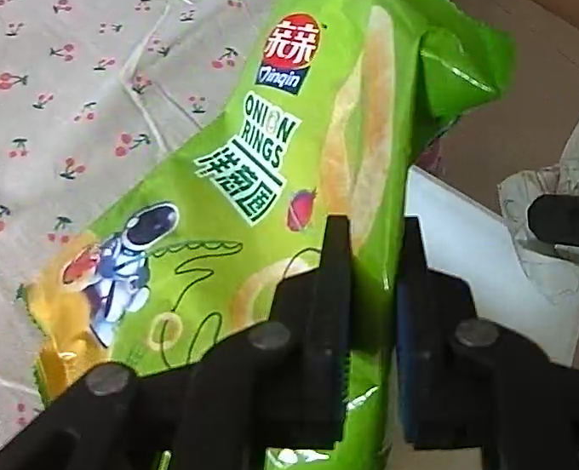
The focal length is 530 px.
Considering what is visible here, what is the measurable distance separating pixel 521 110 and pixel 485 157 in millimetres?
146

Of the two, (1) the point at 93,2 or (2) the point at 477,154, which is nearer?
(1) the point at 93,2

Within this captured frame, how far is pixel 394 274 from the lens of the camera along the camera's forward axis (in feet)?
0.340

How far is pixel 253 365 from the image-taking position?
79mm

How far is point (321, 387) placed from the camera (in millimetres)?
78

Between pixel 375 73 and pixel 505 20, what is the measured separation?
37.10 inches

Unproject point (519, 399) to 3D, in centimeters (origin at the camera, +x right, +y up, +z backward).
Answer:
(3.1, -2.5, -6.7)

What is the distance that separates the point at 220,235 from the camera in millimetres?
141

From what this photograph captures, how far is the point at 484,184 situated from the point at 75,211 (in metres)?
0.582

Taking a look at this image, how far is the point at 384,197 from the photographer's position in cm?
10.6

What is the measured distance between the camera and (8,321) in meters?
0.193

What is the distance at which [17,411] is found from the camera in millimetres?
177

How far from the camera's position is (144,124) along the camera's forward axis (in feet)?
0.818

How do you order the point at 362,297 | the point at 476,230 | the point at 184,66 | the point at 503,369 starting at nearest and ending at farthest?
the point at 503,369 < the point at 362,297 < the point at 184,66 < the point at 476,230

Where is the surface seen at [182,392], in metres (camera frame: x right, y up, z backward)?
(-0.018, -0.026, -0.082)

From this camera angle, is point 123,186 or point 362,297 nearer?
point 362,297

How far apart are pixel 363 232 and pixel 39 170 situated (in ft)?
0.591
